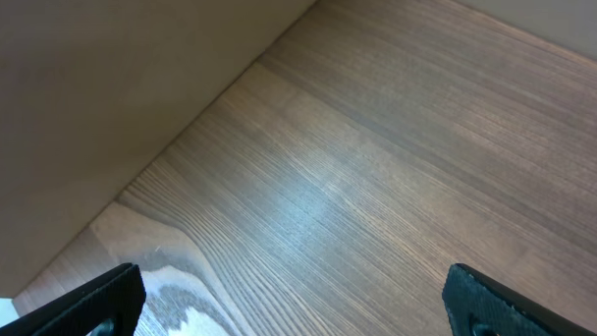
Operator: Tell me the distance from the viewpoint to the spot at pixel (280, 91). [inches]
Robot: Looks like 20.3 inches.
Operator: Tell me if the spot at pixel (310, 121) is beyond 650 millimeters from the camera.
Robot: nope
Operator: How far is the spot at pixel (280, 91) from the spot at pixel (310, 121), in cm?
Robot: About 7.7 centimeters apart.
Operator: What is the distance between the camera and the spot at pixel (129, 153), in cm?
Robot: Depth: 46.4 centimeters.
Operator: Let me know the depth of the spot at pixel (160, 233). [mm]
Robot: Depth: 459 millimeters.
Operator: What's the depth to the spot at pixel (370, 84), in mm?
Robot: It's about 492 millimeters away.
